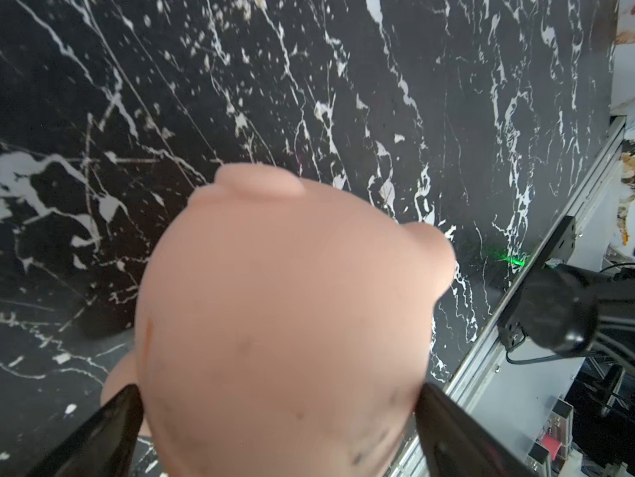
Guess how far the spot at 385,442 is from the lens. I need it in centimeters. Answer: 8.1 cm
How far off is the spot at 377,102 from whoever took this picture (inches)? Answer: 7.3 in
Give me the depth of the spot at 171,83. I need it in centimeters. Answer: 11.1 cm
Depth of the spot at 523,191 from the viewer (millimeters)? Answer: 355 mm
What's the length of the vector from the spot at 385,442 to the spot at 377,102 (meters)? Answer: 0.166 m
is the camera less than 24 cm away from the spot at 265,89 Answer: yes
